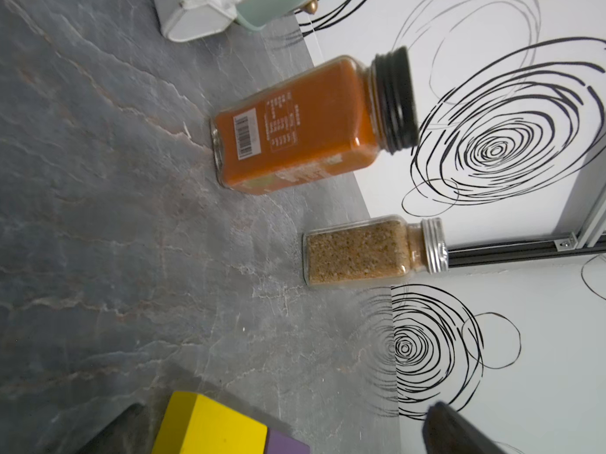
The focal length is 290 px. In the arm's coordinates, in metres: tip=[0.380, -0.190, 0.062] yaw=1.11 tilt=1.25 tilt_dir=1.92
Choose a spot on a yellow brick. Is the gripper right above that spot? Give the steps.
Yellow brick: pixel (208, 448)
Going straight down, the gripper lands at: (182, 403)
Error right in the image ≈ 0.013 m
Error up in the image ≈ -0.017 m
Image right, in the arm's axes = (cos(yaw), sin(yaw)) = (cos(1.11), sin(1.11)) = (0.445, 0.896)
Image up, in the arm's axes = (-sin(yaw), cos(yaw)) = (-0.896, 0.445)
Move = error right × image right + error up × image up = 0.013 × (0.445, 0.896) + (-0.017) × (-0.896, 0.445) = (0.021, 0.004) m
New position = tip + move = (0.380, -0.190) + (0.021, 0.004) = (0.401, -0.186) m
Length of the move = √(0.021² + 0.004²) = 0.021 m
Lined up (within 0.02 m)? 0.021 ≥ 0.02, so no
